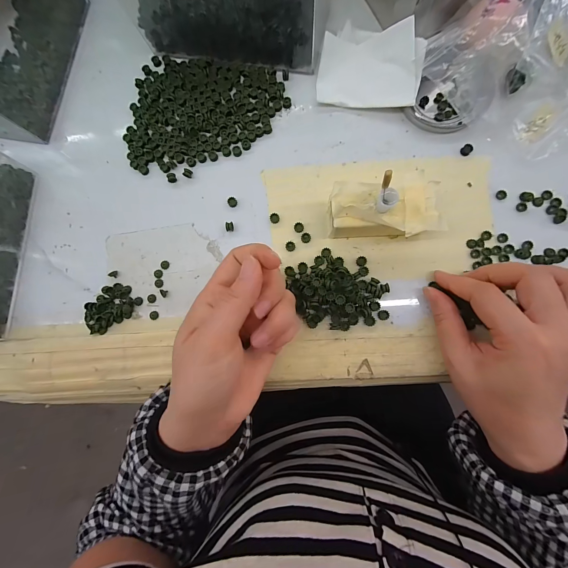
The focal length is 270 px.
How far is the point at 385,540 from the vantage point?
0.174m

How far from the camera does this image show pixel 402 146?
249 mm

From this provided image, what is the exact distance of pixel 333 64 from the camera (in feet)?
0.826

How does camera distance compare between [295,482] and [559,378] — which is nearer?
[559,378]

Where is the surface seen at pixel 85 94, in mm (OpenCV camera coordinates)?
(-207, -198, 281)

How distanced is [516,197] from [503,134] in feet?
0.187

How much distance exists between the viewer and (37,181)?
27.5cm

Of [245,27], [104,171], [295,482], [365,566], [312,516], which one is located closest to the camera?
[365,566]

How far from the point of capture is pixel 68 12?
0.930 ft

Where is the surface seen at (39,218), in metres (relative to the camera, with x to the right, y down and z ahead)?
(-0.248, -0.066, 0.274)

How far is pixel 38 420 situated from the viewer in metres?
1.233

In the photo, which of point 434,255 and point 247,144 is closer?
point 434,255

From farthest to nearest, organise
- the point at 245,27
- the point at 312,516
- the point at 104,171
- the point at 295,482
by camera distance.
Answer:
the point at 104,171
the point at 245,27
the point at 295,482
the point at 312,516

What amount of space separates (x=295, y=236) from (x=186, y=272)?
108 mm

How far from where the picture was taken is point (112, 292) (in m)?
0.255

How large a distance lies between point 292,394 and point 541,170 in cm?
39.9

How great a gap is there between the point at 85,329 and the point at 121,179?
15.1 centimetres

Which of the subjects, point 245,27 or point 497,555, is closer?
point 497,555

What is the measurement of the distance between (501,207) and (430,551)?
0.265 m

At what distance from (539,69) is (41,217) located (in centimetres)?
46.7

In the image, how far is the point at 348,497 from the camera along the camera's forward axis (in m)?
0.205

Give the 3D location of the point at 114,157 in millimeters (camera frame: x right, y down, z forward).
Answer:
(-173, -129, 274)

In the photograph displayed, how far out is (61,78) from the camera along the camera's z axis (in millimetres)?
279
